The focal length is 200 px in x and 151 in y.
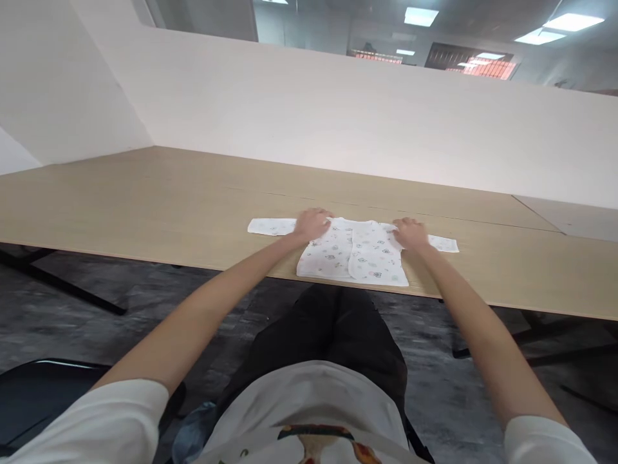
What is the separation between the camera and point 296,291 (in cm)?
112.8

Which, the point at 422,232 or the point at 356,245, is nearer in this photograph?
the point at 422,232

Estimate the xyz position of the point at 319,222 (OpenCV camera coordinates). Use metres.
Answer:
(0.027, -0.027, 0.454)

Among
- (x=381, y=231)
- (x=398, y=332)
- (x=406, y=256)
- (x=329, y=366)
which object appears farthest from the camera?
(x=398, y=332)

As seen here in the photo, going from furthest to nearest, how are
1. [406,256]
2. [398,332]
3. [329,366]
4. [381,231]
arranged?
[398,332], [381,231], [406,256], [329,366]

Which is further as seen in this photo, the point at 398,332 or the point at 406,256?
the point at 398,332

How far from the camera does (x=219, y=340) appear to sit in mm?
968

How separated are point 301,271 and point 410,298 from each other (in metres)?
1.014

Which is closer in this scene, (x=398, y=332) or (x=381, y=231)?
(x=381, y=231)

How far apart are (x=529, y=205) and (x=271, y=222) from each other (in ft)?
3.900

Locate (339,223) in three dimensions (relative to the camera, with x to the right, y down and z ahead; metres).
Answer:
(0.092, -0.034, 0.581)

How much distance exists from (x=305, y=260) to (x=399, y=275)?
21.5 cm

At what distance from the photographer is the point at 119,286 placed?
124.1 cm

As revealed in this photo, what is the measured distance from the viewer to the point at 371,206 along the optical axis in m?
0.680

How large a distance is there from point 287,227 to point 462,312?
0.456m

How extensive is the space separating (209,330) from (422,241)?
0.404 m

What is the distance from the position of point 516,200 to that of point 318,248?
109.3 centimetres

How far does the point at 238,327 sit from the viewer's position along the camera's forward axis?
3.297 feet

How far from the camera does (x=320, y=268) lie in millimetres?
439

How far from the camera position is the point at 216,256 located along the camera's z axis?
503mm

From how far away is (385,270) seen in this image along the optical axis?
16.70 inches

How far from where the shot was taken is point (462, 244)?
0.501m

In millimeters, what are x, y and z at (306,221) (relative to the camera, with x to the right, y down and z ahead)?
(-3, -31, 458)
